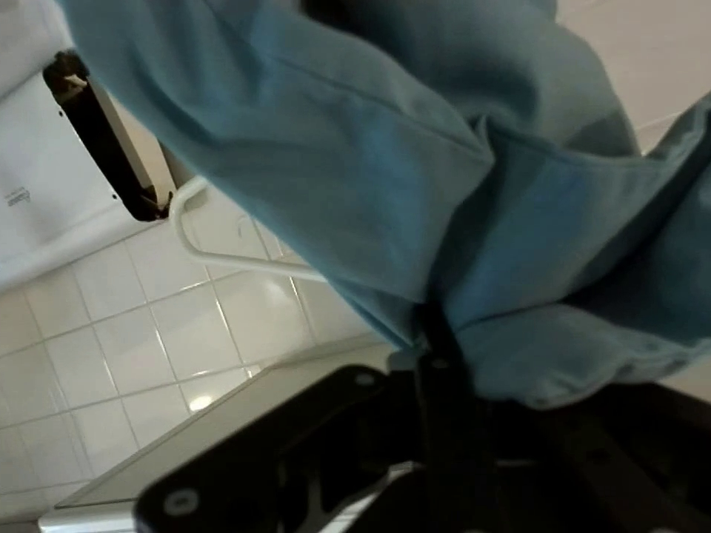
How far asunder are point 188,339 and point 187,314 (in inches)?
1.31

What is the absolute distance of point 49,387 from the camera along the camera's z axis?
81.7 centimetres

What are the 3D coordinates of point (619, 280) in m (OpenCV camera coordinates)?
(0.066, 0.003, 0.137)

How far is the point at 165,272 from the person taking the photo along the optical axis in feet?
2.251

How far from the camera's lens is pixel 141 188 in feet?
1.931

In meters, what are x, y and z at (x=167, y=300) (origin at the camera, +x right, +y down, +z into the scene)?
(-0.242, 0.044, 0.694)

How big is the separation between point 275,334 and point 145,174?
0.756 feet

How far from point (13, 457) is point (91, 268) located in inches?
15.93

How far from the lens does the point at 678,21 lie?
1.424 ft

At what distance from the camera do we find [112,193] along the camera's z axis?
1.824ft

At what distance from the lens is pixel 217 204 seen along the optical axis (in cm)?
63.3

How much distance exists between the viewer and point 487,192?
0.421ft

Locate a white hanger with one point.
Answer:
(255, 264)

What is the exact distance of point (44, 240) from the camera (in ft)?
2.029

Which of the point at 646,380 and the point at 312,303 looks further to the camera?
the point at 312,303

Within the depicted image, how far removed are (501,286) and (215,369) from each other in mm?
611

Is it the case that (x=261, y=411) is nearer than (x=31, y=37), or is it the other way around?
(x=261, y=411)

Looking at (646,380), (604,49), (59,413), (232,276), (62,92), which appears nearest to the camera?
(646,380)
